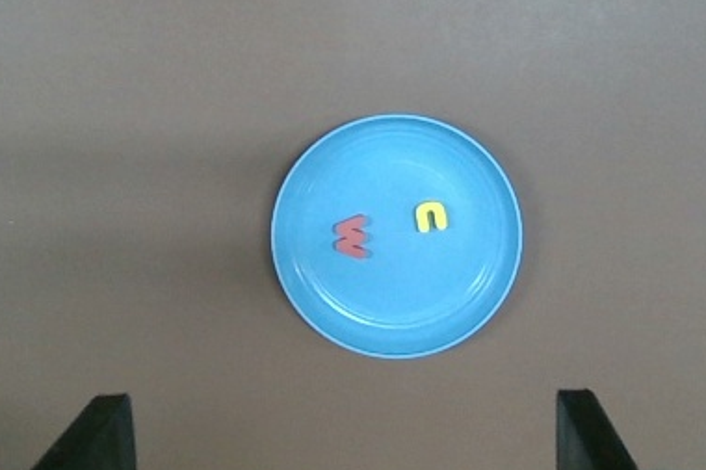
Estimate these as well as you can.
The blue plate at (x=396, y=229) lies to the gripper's right.
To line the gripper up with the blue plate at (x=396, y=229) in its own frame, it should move 0.017 m to the right and 0.061 m down.
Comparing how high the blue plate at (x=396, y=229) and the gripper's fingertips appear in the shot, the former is higher.
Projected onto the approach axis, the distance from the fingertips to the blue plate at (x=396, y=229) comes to 0.416 m.
